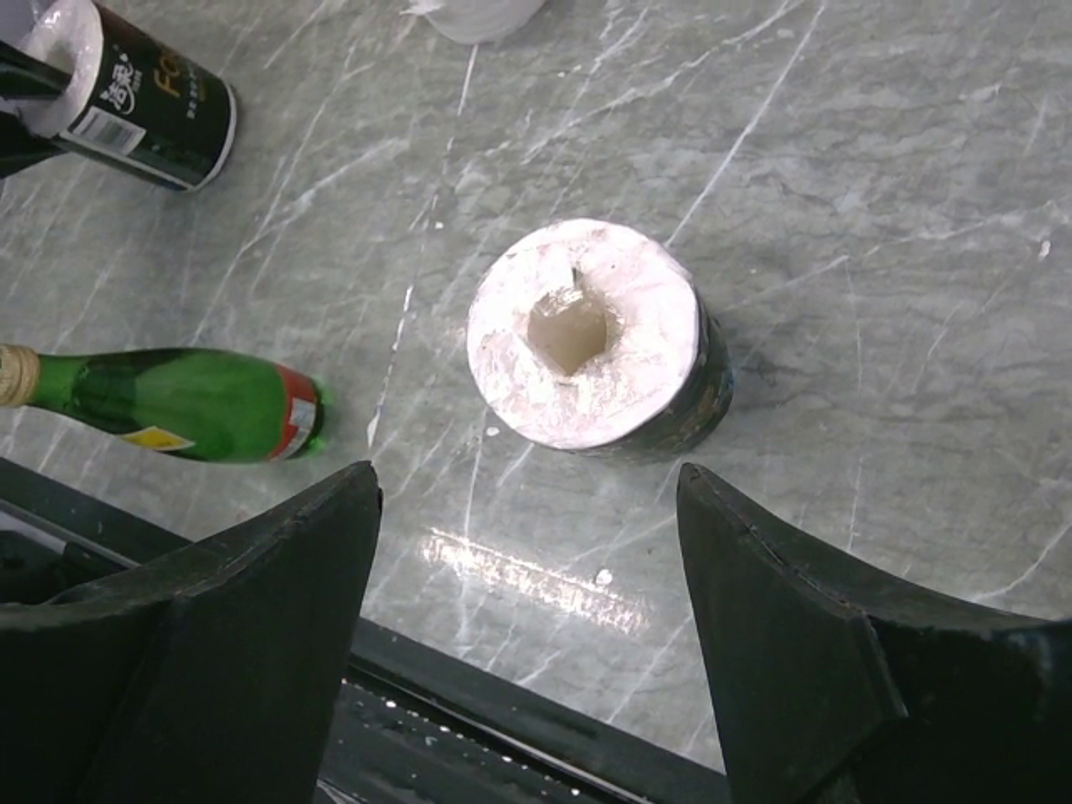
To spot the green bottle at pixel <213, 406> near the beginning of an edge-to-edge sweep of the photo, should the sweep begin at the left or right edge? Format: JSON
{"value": "left"}
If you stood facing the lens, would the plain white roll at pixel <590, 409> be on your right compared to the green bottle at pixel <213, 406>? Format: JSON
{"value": "no"}
